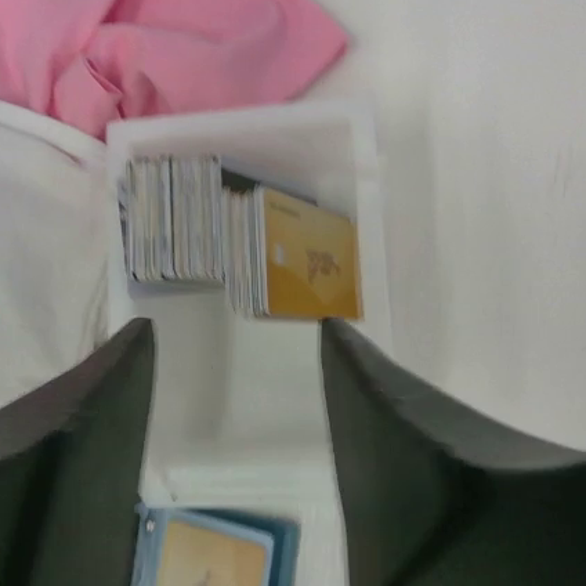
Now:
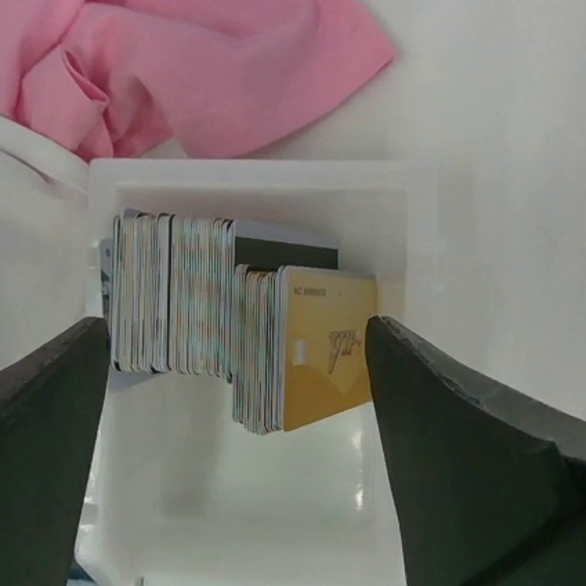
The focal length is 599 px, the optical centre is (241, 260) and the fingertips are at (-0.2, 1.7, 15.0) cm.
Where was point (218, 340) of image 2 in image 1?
[212, 248]
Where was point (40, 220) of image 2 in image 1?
[71, 190]
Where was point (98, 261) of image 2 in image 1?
[116, 198]
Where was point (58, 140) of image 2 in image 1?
[83, 127]
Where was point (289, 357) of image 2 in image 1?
[269, 256]
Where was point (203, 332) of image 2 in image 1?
[201, 242]
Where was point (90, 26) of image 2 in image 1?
[105, 41]
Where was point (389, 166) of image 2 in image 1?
[334, 104]
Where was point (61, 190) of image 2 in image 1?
[86, 165]
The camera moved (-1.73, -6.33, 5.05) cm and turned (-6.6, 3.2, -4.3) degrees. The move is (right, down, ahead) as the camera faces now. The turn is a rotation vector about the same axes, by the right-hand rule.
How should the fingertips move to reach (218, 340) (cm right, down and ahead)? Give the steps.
In image 1: (212, 248)
Lens distortion: small
With the camera's turn undone = (212, 248) rotated by (6.6, -3.2, 4.3) degrees = (182, 175)
Shift in y = 175 - 340 = -165 px
Pixels from centre = 175 - 260 = -85 px
Depth = (focal length × move down - pixels from centre × move ahead) / shift = (599 × (-6.33) - (-85) × 5.05) / (-165) = (-3791.67 - (-429.25)) / (-165) = -3362.42 / (-165) = 20.4 cm
Right of the camera = (x - centre x) × depth / focal length = (218 - 241) × 20.4 / 599 = -0.8 cm
Down from the camera = (y - centre y) × depth / focal length = (340 - 260) × 20.4 / 599 = 2.7 cm
Offset = (right, down, depth) - fingertips = (-0.8, 2.7, 20.4) - (-0.2, 1.7, 15.0) = (-0.6, 1.0, 5.4) cm
Between the fingers? no
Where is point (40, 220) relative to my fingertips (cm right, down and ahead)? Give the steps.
In image 1: (71, 190)
Lens distortion: small
With the camera's turn undone = (71, 190) rotated by (6.6, -3.2, 4.3) degrees = (39, 102)
Shift in y = 102 - 220 = -118 px
Pixels from centre = 102 - 260 = -158 px
Depth = (focal length × move down - pixels from centre × move ahead) / shift = (599 × (-6.33) - (-158) × 5.05) / (-118) = (-3791.67 - (-797.9)) / (-118) = -2993.77 / (-118) = 25.4 cm
Right of the camera = (x - centre x) × depth / focal length = (40 - 241) × 25.4 / 599 = -8.5 cm
Down from the camera = (y - centre y) × depth / focal length = (220 - 260) × 25.4 / 599 = -1.7 cm
Offset = (right, down, depth) - fingertips = (-8.5, -1.7, 25.4) - (-0.2, 1.7, 15.0) = (-8.3, -3.4, 10.4) cm
Between the fingers? no
